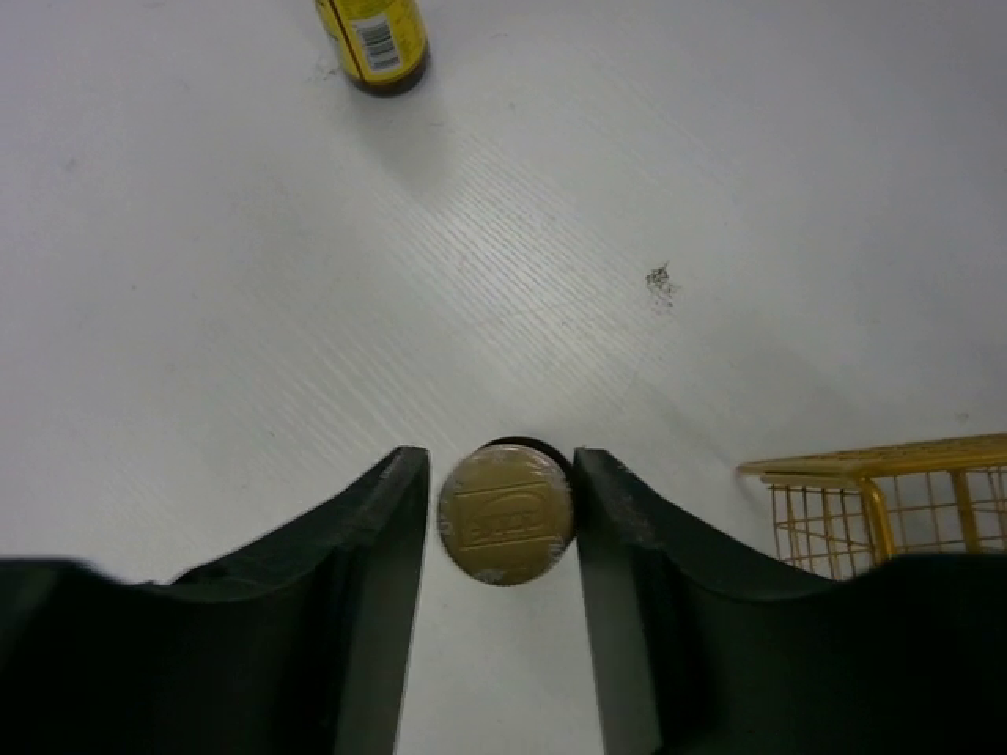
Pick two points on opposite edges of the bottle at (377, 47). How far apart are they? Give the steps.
Actual size ≈ 4.2 cm
Edges: (337, 47), (427, 47)
Size in pixels = 427 − 337 = 90 px
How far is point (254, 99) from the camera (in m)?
0.31
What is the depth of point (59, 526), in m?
0.28
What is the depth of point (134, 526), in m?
0.28
